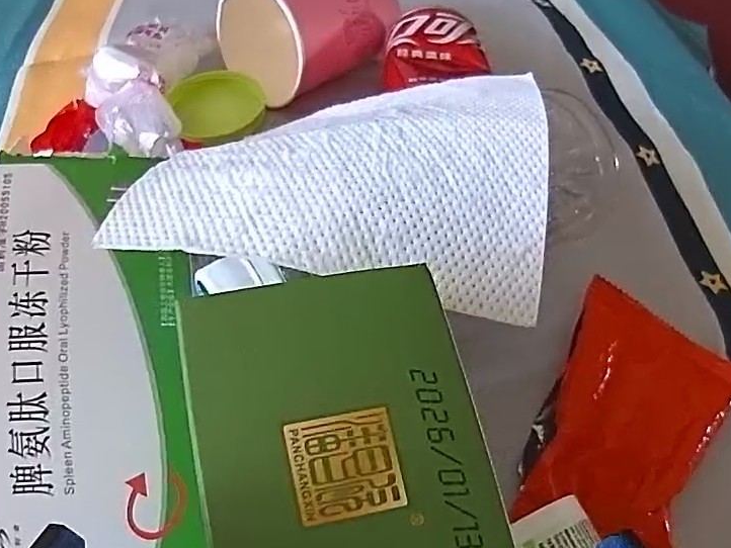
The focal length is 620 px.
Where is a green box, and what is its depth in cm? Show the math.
Pixel: (352, 486)
Endpoints: (206, 524), (489, 463)
Apparent size = √((489 − 206)² + (524 − 463)²) = 289 px
Physical size ≈ 5.9 cm
Distance from the camera = focal length × physical size / apparent size = 620 × 5.9 / 289 = 12.7 cm
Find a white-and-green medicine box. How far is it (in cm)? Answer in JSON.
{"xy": [69, 395], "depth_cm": 17.8}
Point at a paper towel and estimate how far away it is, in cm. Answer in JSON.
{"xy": [373, 203], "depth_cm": 17.9}
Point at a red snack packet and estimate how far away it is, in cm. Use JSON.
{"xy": [631, 416], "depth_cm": 22.4}
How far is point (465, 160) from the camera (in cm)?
18.6
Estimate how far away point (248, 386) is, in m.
0.13
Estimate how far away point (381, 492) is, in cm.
12.2
